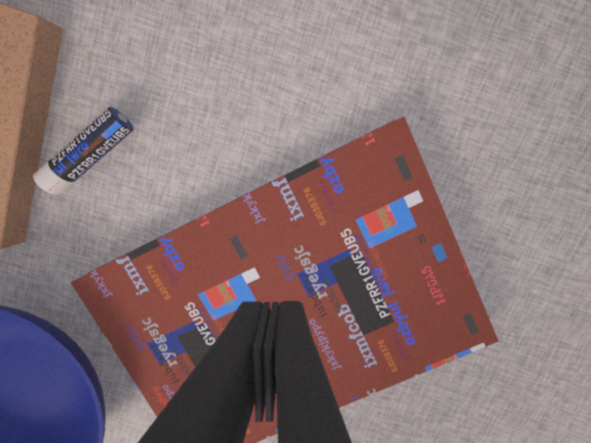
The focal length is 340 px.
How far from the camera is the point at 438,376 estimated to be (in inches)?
9.73

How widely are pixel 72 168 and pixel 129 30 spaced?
91 mm

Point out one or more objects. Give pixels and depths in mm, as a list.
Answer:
- bowl (46, 384): 249 mm
- battery (83, 151): 203 mm
- book (316, 252): 211 mm

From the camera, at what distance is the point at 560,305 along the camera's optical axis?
0.236 meters

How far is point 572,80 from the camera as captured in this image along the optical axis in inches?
8.20

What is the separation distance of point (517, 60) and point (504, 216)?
0.097 meters

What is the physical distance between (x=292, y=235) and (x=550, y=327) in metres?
0.195

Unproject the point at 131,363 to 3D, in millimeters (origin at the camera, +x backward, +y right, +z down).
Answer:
(-227, -110, 95)

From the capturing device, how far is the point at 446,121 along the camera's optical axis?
0.702 ft

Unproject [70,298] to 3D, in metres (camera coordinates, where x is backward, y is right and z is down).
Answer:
(-0.240, -0.159, 0.055)

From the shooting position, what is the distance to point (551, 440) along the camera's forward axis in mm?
256

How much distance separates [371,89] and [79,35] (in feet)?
0.599

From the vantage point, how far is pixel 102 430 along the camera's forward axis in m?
0.212

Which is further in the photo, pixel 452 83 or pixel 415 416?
pixel 415 416

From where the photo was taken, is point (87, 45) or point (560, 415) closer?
point (87, 45)

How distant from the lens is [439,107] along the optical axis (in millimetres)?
212

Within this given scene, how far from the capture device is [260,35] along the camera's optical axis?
20.6 centimetres
